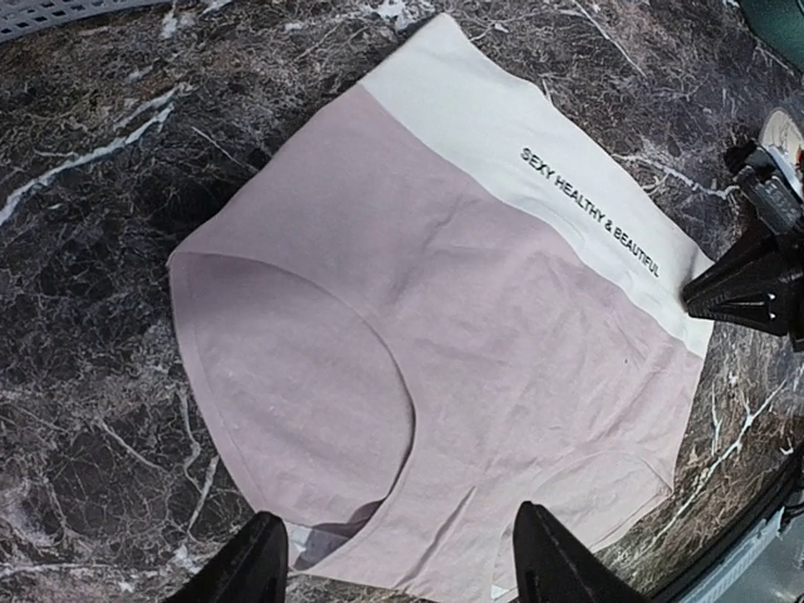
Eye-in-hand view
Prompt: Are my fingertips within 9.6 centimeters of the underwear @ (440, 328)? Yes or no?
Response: no

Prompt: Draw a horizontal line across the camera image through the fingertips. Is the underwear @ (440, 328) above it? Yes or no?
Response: yes

